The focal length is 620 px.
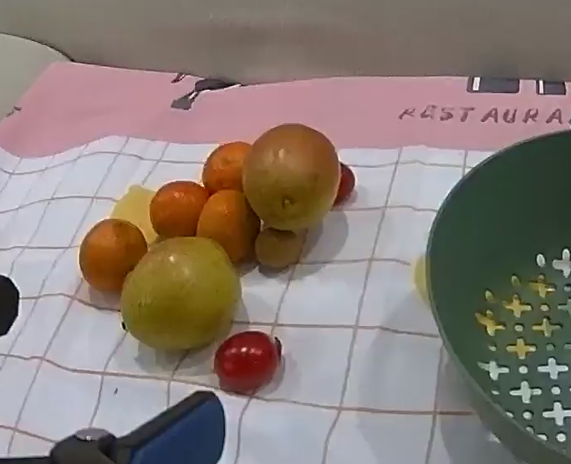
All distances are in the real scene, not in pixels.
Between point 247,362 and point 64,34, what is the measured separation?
51.5 cm

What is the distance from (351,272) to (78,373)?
0.18m

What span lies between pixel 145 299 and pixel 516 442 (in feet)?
0.66

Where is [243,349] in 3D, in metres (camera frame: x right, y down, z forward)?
(-0.023, 0.061, 0.324)

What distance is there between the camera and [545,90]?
18.71 inches

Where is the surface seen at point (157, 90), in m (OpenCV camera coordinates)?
(-0.130, -0.137, 0.601)

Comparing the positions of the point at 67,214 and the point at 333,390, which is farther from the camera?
the point at 67,214

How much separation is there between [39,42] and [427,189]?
52.4 cm

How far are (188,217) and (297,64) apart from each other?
0.24 metres

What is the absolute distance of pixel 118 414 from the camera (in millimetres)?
337

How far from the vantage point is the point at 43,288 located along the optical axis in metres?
0.42

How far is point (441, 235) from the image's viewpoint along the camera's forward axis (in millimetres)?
265

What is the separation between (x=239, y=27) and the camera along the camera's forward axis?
584mm

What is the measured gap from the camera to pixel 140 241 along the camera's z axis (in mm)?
395

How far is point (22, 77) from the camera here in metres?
0.65

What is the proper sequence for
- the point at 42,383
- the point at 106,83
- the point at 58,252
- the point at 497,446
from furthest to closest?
1. the point at 106,83
2. the point at 58,252
3. the point at 42,383
4. the point at 497,446

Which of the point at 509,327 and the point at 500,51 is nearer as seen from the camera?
the point at 509,327

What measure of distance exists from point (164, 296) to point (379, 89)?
289 millimetres

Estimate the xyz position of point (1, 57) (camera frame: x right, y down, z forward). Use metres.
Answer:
(-0.341, -0.200, 0.660)

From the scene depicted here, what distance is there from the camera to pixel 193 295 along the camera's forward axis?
1.078 ft

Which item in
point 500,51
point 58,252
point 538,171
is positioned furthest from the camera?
point 500,51

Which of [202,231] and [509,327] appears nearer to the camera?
[509,327]

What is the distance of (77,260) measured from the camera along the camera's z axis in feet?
1.42
